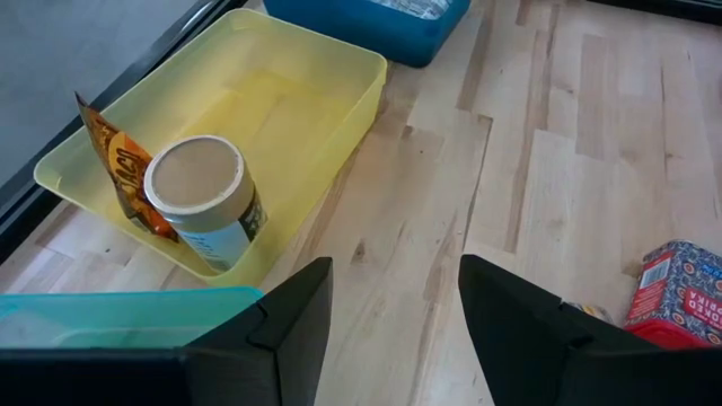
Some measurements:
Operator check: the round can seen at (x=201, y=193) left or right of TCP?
Left!
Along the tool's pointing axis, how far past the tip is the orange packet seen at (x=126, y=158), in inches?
6.3 in forward.
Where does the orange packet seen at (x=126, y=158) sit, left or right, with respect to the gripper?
From what I can see, left.
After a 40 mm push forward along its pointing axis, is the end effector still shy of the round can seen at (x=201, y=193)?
Yes
